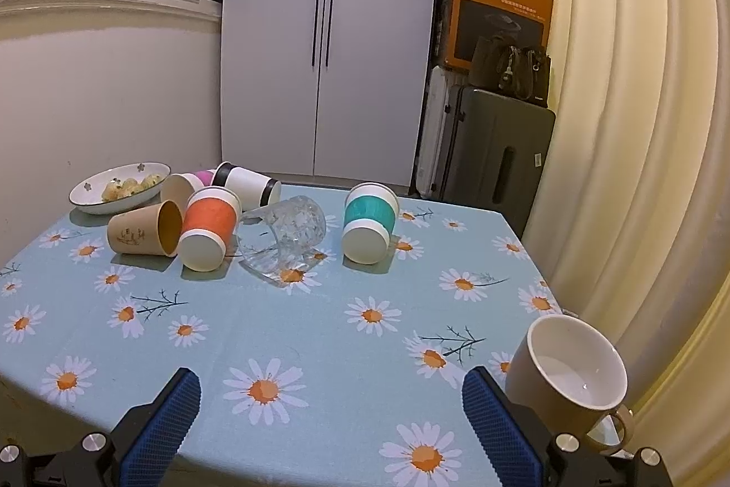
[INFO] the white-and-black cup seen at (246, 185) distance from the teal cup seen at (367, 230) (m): 0.202
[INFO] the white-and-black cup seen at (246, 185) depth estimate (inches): 18.6
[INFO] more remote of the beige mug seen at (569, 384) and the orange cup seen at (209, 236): orange cup
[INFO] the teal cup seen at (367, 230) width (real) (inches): 2.4
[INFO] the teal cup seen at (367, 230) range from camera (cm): 38.3
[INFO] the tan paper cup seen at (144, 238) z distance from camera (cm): 36.4
